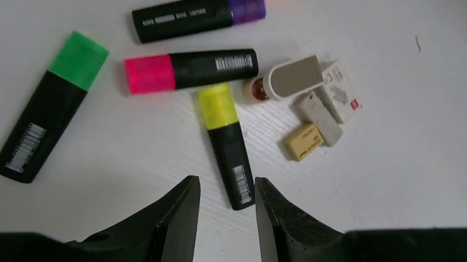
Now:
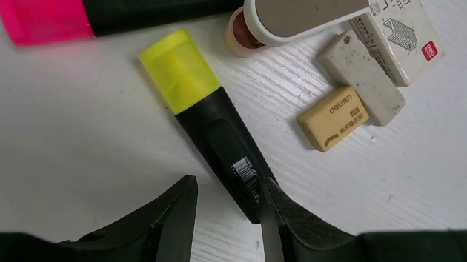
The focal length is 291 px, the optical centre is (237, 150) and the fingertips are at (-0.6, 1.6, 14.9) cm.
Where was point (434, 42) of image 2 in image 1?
[356, 100]
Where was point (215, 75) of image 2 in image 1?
[236, 113]
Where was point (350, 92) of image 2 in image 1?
[313, 126]
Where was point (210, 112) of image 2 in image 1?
[228, 133]
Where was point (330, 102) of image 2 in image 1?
[302, 132]
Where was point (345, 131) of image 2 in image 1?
[311, 149]
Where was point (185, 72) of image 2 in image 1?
[221, 107]
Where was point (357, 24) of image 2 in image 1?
[316, 88]
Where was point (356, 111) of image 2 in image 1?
[316, 137]
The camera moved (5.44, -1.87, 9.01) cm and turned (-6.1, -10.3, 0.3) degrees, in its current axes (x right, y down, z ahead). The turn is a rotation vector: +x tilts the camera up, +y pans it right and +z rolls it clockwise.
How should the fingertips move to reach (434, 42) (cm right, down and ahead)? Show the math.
Same point in image 1: (356, 100)
Lens distortion: small
With the camera's turn undone = (356, 100) rotated by (6.1, 10.3, -0.3) degrees = (427, 60)
Disparity in y = 60 - 42 = 18 px
Pixels from centre = 60 - 150 = -90 px
Depth = (focal length · move down - pixels from centre · move ahead) / disparity = (291 · (-1.87) - (-90) · 9.01) / 18 = (-544.17 - (-810.9)) / 18 = 266.73 / 18 = 14.8 cm
Right of the camera ≈ 10.2 cm
Down from the camera ≈ -5.6 cm
From the fingertips = (right, down, depth) - fingertips = (10.2, -5.6, 14.8) - (-0.6, 1.6, 14.9) = (10.8, -7.2, -0.1) cm
If I closed now, would that point be between the fingertips? no
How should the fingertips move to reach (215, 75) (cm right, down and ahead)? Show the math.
Same point in image 1: (236, 113)
Lens distortion: small
With the camera's turn undone = (236, 113) rotated by (6.1, 10.3, -0.3) degrees = (289, 80)
Disparity in x = 289 - 215 = 74 px
Pixels from centre = 289 - 237 = 52 px
Depth = (focal length · move right - pixels from centre · move ahead) / disparity = (291 · 5.44 - 52 · 9.01) / 74 = (1583.04 - 468.52) / 74 = 1114.52 / 74 = 15.1 cm
Right of the camera = (x - centre x) · depth / focal length = (215 - 237) · 15.1 / 291 = -1.1 cm
Down from the camera = (y - centre y) · depth / focal length = (75 - 150) · 15.1 / 291 = -3.9 cm
From the fingertips = (right, down, depth) - fingertips = (-1.1, -3.9, 15.1) - (-0.6, 1.6, 14.9) = (-0.5, -5.5, 0.2) cm
If I closed now, would that point be between the fingertips? no
